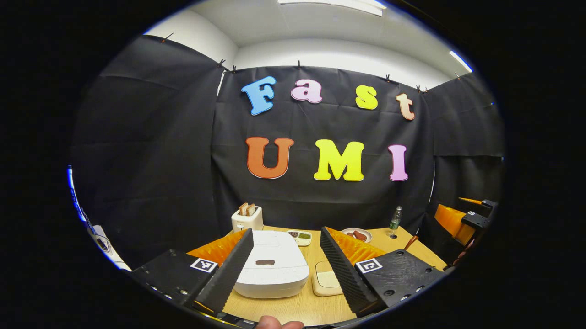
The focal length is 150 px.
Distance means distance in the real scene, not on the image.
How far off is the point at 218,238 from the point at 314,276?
2.609 feet

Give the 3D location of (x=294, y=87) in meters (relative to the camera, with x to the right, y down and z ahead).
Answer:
(0.015, -0.620, 0.878)

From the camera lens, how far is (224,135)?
871mm

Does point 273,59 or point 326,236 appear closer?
point 326,236

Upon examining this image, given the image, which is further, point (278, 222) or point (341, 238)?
point (278, 222)

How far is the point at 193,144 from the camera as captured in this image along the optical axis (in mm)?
710

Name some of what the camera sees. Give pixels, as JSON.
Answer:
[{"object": "wooden bench", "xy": [293, 309]}]

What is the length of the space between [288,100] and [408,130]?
89.5cm

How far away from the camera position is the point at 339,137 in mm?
877

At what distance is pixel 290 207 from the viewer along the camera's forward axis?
2.892 feet

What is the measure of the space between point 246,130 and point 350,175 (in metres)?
0.746

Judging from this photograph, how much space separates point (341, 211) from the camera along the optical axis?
0.863 meters

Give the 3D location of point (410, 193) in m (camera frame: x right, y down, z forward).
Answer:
(0.822, 0.209, 0.750)

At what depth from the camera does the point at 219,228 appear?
0.876m

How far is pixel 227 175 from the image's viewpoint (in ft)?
2.886

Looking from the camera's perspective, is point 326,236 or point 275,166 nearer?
point 326,236

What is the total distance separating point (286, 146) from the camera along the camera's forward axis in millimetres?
903

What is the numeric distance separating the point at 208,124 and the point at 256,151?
0.388 m
